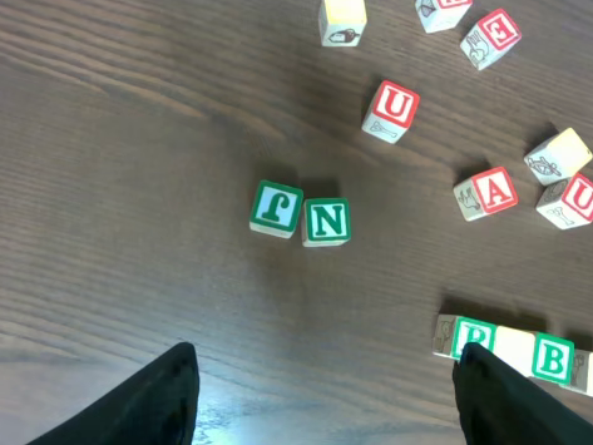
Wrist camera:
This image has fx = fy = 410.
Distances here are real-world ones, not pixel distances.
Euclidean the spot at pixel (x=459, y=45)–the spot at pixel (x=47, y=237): 352 mm
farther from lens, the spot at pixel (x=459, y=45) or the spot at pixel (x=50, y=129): The spot at pixel (x=459, y=45)
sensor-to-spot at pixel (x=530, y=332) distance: 273 mm
